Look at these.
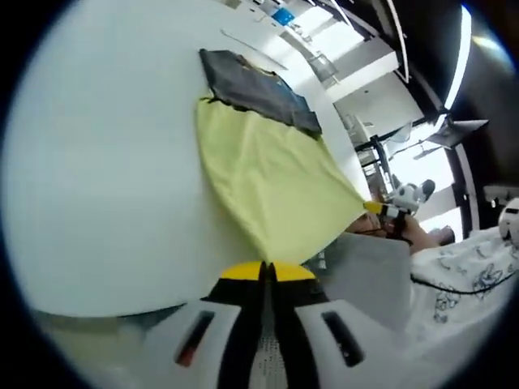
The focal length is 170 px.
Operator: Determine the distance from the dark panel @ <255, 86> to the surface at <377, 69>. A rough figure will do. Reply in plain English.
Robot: 487cm
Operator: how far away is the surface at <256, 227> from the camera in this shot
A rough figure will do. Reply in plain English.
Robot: The surface at <256, 227> sits about 19cm away.
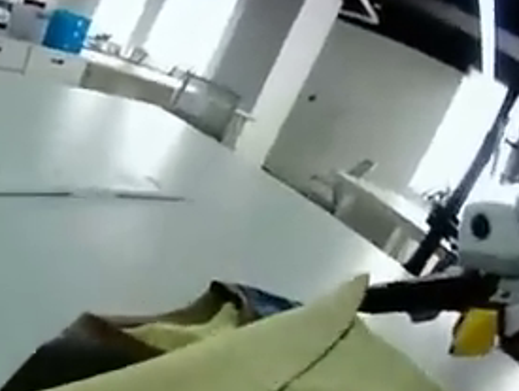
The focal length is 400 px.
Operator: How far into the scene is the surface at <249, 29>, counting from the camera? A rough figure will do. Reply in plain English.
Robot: Estimated at 453cm.
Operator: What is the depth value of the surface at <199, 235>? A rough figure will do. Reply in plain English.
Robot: That's 39cm.
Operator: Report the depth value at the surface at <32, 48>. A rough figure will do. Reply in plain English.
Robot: About 191cm from the camera.
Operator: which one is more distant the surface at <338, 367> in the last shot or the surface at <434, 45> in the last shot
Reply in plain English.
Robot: The farther one is the surface at <434, 45> in the last shot.
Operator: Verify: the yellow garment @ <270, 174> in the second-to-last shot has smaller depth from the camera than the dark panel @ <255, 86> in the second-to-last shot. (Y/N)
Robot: Y.
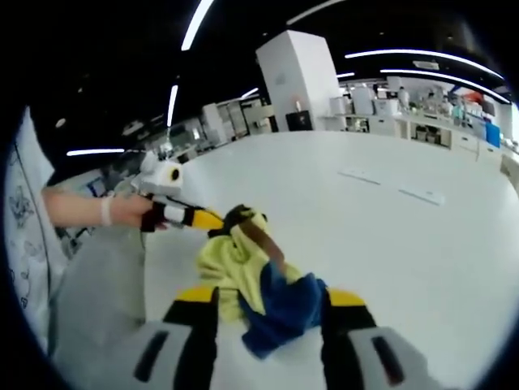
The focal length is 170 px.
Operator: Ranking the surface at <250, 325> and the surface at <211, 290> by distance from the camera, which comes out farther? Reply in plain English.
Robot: The surface at <250, 325> is deeper.
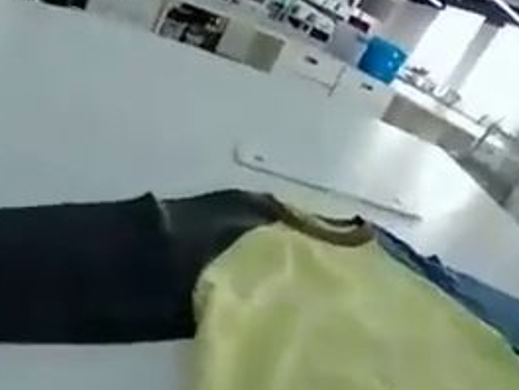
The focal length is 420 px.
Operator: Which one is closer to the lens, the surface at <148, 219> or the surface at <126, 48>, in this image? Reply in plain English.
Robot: Going with the surface at <148, 219>.
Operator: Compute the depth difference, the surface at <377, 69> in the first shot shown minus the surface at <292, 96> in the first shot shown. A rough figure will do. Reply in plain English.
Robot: 247cm, approximately.
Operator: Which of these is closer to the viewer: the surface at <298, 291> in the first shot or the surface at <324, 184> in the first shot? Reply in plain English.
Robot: The surface at <298, 291> in the first shot is in front.
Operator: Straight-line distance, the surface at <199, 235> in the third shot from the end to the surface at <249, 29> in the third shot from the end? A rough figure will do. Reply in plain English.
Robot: Around 462cm.
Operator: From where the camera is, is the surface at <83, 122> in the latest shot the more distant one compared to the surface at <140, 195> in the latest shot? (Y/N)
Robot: Y.
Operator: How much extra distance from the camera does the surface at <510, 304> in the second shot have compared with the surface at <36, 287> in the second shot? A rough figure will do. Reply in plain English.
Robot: It's 6cm deeper.
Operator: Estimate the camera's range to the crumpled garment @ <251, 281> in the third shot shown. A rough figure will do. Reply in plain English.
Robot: It's 18cm away.
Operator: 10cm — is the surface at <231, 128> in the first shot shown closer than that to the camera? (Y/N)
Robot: N.
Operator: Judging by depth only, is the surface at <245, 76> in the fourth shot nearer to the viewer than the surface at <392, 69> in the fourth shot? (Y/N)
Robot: Y.
